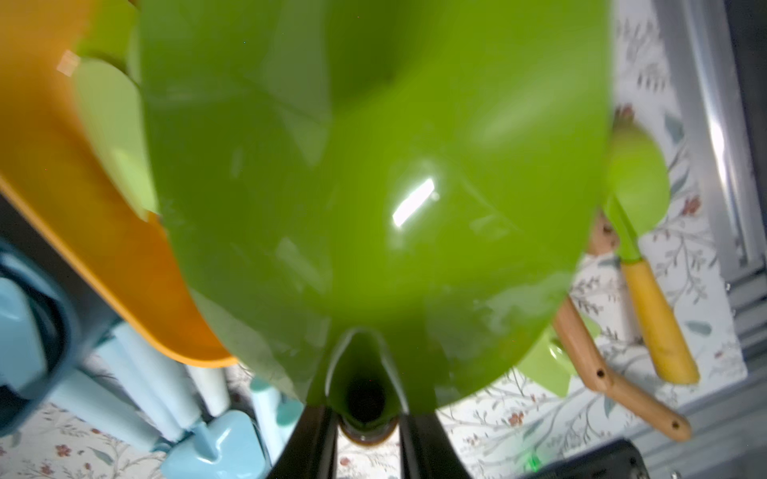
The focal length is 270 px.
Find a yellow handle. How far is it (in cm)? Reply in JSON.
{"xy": [675, 365], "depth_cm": 22.3}
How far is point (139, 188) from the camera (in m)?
0.175
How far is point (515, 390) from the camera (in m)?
0.268
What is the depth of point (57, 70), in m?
0.189
